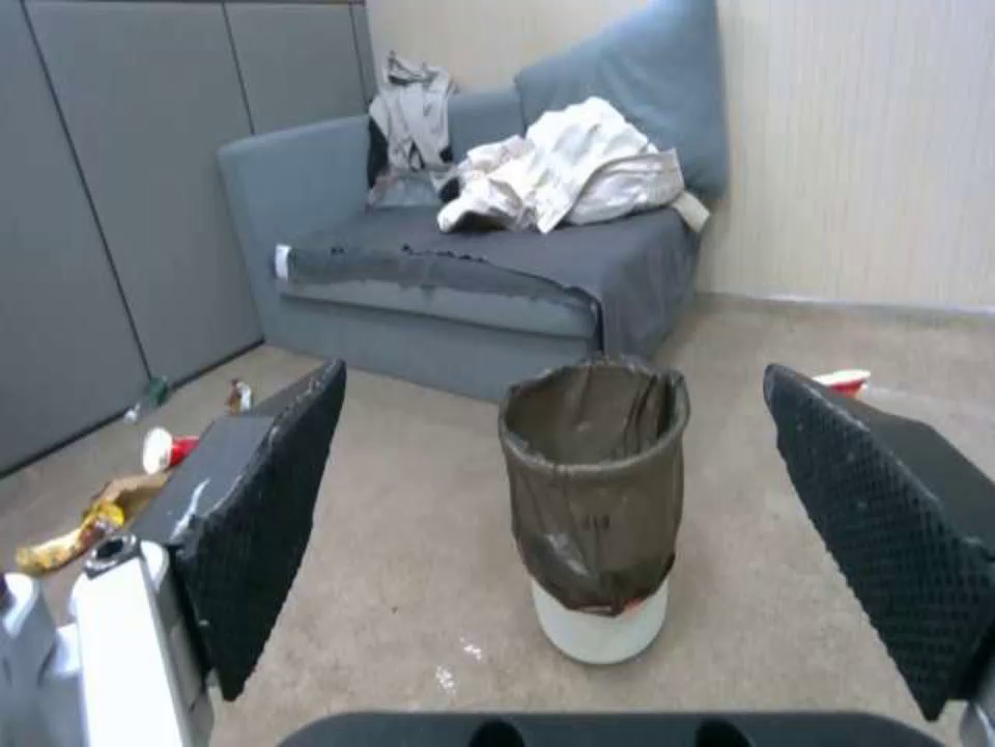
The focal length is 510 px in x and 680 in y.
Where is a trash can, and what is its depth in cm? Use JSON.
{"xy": [592, 429], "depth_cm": 80.2}
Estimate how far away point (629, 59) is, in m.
1.44
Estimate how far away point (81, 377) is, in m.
1.58
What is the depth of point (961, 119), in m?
1.21
